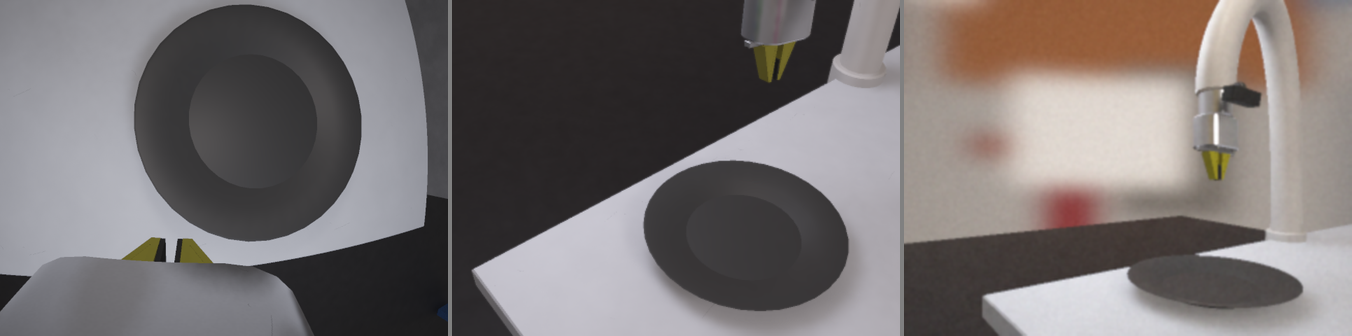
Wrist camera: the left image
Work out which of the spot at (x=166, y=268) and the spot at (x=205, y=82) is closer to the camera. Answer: the spot at (x=166, y=268)
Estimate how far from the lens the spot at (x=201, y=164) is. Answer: ~0.263 m
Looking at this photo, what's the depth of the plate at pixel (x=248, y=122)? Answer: ~0.270 m
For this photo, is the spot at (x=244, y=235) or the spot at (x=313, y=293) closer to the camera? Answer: the spot at (x=244, y=235)
